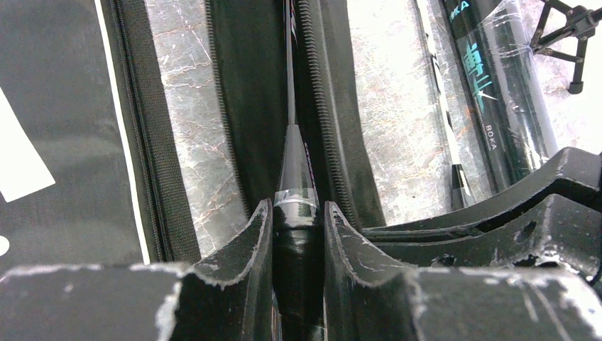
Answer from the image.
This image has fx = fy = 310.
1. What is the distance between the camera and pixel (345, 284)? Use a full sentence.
Pixel (345, 284) appears at a camera distance of 7.5 cm.
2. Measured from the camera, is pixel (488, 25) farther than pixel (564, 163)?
yes
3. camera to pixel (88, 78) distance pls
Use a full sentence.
The camera depth at pixel (88, 78) is 20.3 cm.
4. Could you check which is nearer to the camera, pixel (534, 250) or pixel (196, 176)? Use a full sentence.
Between pixel (534, 250) and pixel (196, 176), the one closer to the camera is pixel (534, 250).
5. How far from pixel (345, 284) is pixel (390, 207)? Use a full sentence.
A string stretched from pixel (390, 207) to pixel (345, 284) would measure 23.6 cm.
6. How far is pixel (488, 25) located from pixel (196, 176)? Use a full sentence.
Pixel (488, 25) and pixel (196, 176) sit about 33.0 cm from each other.
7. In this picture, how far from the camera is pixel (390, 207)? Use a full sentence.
Pixel (390, 207) is at a depth of 29.9 cm.
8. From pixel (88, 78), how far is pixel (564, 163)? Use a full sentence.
The 3D distance between pixel (88, 78) and pixel (564, 163) comes to 25.7 cm.
